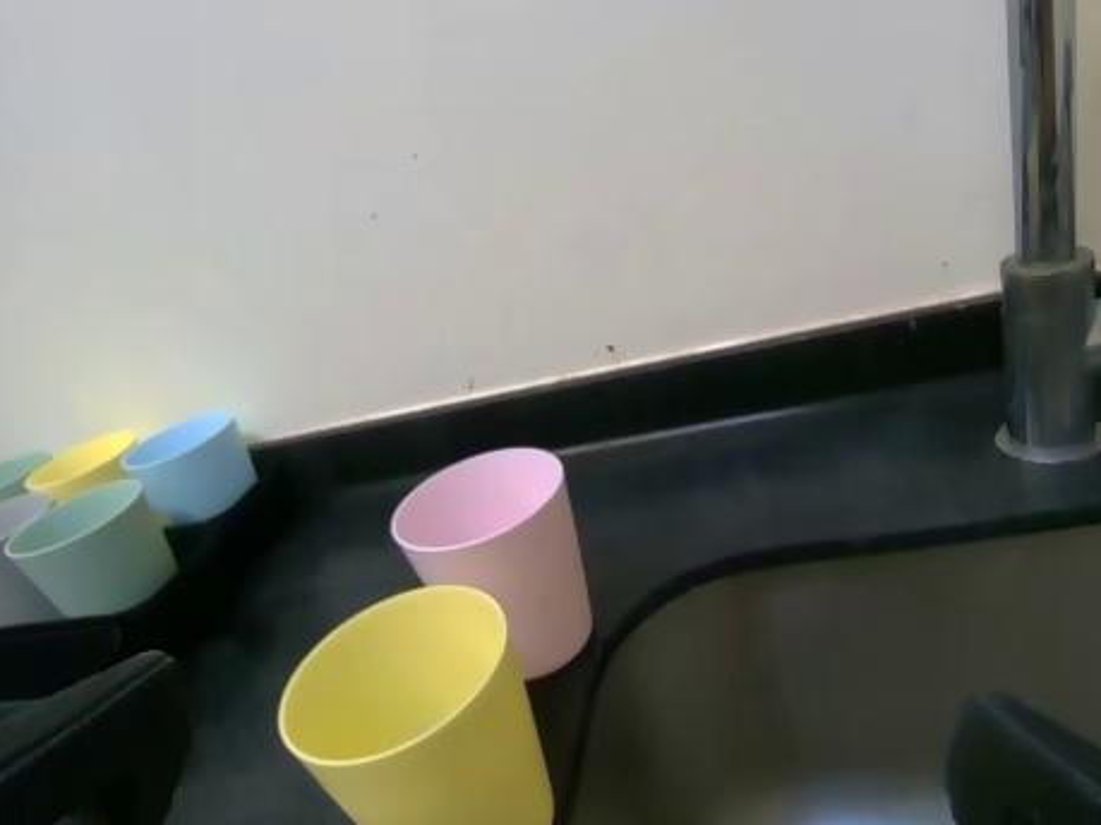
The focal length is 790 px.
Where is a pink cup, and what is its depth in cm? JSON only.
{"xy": [509, 555], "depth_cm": 31.1}
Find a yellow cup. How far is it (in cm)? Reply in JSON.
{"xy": [430, 742], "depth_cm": 22.1}
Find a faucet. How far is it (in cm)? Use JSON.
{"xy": [1075, 334], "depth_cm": 35.7}
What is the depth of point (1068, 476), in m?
0.365
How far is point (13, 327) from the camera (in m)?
0.578
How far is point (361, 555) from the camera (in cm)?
49.2
